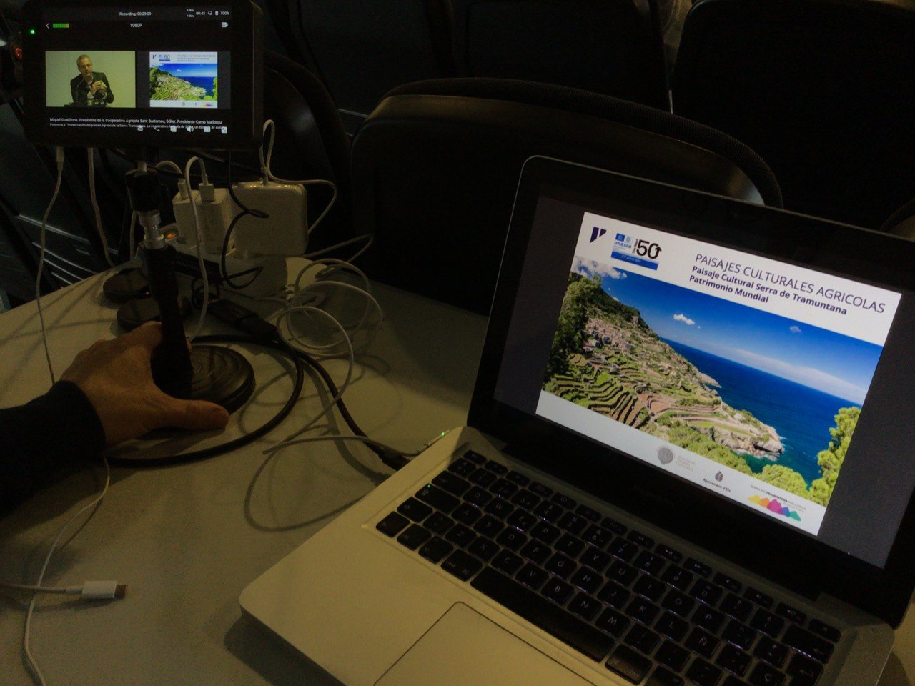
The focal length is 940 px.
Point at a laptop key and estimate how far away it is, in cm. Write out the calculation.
Position in the image: (543, 614)
Opposite edges: (477, 575), (607, 650)
Apparent size = √((607 - 477)² + (650 - 575)²) = 150 px
True size ≈ 9.4 cm
Distance = focal length · true size / apparent size = 940 · 9.4 / 150 = 58.9 cm
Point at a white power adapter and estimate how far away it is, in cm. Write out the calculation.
Position in the image: (274, 225)
Opposite edges: (271, 181), (274, 254)
Apparent size = √((274 - 271)² + (254 - 181)²) = 73 px
True size ≈ 7.0 cm
Distance = focal length · true size / apparent size = 940 · 7.0 / 73 = 90.1 cm
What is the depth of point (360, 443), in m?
0.758
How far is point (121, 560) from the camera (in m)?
0.644
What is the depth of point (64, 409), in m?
0.699
